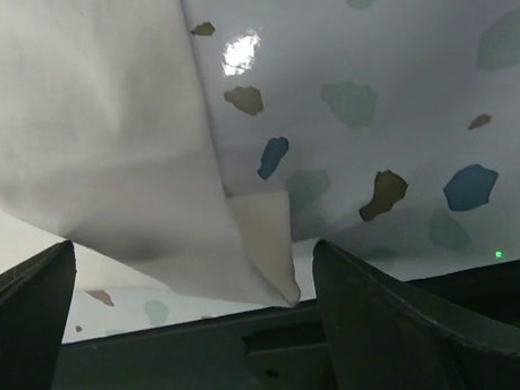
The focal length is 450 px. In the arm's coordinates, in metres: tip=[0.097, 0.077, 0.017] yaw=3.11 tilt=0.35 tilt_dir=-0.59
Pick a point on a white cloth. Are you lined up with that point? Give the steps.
White cloth: pixel (15, 108)
Going straight down, the gripper lands at: (200, 236)
Error right in the picture ≈ -0.065 m
Error up in the picture ≈ 0.038 m
Picture right, in the arm's axes = (cos(yaw), sin(yaw)) = (cos(3.11), sin(3.11)) = (-1.000, 0.032)
Picture up, in the arm's axes = (-sin(yaw), cos(yaw)) = (-0.032, -1.000)
Move = error right × picture right + error up × picture up = -0.065 × (-1.000, 0.032) + 0.038 × (-0.032, -1.000) = (0.064, -0.040) m
Target = tip + move = (0.097, 0.077) + (0.064, -0.040) = (0.161, 0.037) m
Distance to move = √(0.064² + (-0.040)²) = 0.075 m
Lined up (within 0.02 m)? 0.075 ≥ 0.02, so no
